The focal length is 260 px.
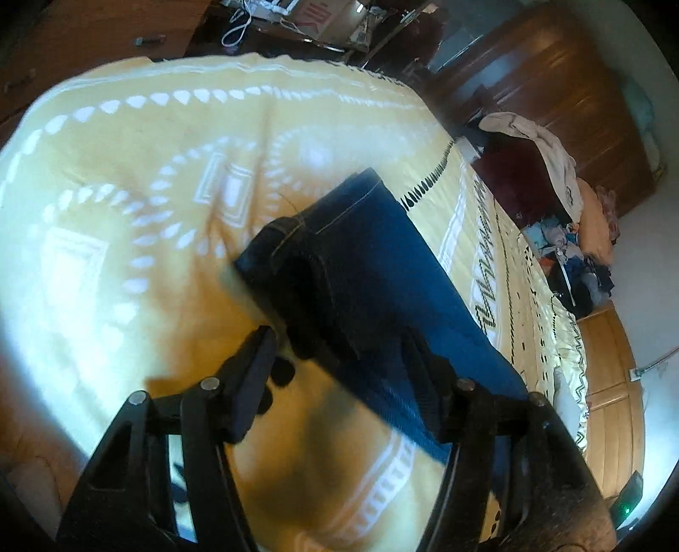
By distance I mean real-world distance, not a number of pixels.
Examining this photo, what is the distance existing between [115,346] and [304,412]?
0.268ft

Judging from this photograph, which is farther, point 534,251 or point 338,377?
point 534,251

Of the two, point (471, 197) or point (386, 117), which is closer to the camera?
point (386, 117)

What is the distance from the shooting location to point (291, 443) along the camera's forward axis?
0.090 meters

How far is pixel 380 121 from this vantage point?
1.176ft

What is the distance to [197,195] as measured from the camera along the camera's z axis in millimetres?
114

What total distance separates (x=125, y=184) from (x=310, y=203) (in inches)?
4.45

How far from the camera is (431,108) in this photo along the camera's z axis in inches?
62.41

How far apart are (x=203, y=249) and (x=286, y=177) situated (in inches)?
3.18

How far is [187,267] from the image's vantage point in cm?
9.7

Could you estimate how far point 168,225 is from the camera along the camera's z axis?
3.84 inches

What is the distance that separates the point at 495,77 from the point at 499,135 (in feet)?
2.033

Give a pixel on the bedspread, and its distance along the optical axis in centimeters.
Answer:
[127, 191], 8.7 centimeters

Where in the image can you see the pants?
(374, 272)

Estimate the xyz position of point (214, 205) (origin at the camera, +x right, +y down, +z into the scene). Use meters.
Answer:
(-0.061, -0.034, 0.119)

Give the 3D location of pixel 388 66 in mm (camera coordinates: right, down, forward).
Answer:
(441, -1643, 1574)

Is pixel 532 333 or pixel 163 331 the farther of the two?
pixel 532 333

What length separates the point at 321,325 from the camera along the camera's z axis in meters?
0.115

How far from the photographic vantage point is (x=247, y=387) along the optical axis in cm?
7.1
